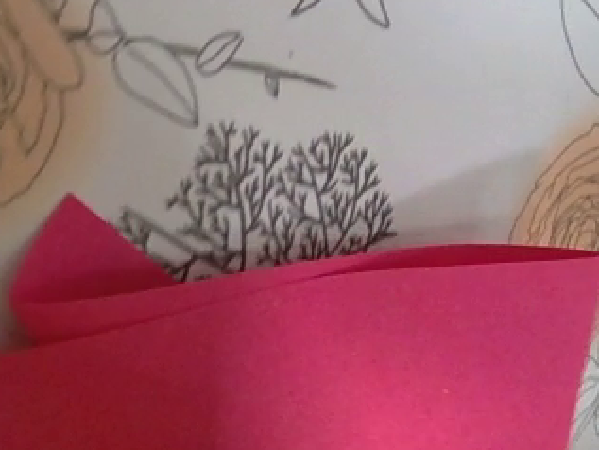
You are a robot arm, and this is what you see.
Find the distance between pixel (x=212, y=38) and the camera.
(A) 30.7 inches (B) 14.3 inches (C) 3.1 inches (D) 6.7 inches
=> C
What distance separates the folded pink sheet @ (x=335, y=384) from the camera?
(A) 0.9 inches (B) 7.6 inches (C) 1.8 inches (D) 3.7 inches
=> D
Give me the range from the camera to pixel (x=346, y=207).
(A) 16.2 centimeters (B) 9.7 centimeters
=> B
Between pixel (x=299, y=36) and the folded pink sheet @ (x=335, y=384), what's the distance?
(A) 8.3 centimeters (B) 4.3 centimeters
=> B
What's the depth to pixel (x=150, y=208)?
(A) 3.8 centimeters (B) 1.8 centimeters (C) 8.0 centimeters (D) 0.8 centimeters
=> C
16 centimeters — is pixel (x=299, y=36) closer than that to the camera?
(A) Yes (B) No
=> A
